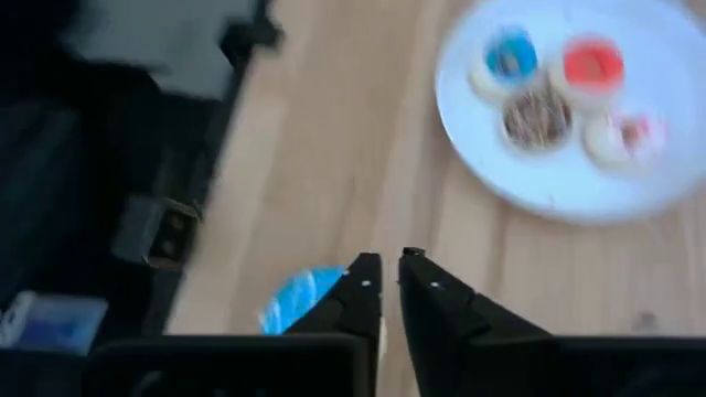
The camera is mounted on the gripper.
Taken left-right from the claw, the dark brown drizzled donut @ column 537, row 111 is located 4.8 inches right.
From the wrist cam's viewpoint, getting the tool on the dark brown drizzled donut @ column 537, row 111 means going up.
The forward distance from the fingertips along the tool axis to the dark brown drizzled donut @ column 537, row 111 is 6.5 inches.
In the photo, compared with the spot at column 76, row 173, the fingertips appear lower.
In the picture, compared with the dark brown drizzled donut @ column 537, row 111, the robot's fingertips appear lower.
